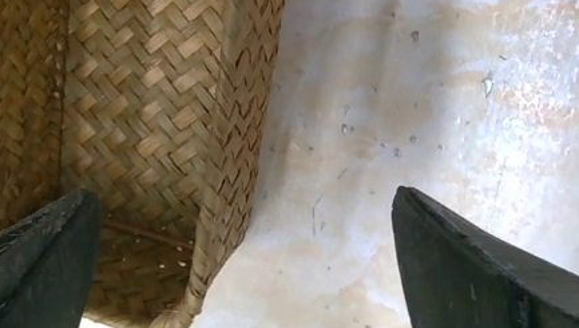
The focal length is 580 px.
**Question:** camera to the point at 530,325 distance pls
Report lengths in millimeters. Return JSON.
**Answer:** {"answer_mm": 78}

**Question:** What's the camera depth reading for the point at 377,194, in millimeters? Return JSON.
**Answer:** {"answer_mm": 224}

**Question:** Can you tell how far the point at 338,284 is from the camera, in millimeters? Return JSON.
**Answer:** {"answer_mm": 240}

**Question:** Estimate the camera's range to the point at 388,307. Report lengths in millimeters. Return JSON.
**Answer:** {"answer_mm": 239}

**Question:** The point at 238,276 is how far from the camera, in millimeters? Return JSON.
**Answer:** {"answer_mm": 248}

**Question:** Estimate how far from the lens the point at 48,162 is. Report lengths in millimeters. Return JSON.
**Answer:** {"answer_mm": 234}

**Question:** What depth does the camera see the point at 486,200 at, in millimeters? Return JSON.
**Answer:** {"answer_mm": 217}

**Question:** The point at 377,194 to the point at 338,284, how far, in millimeters? Return JSON.
**Answer:** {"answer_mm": 43}

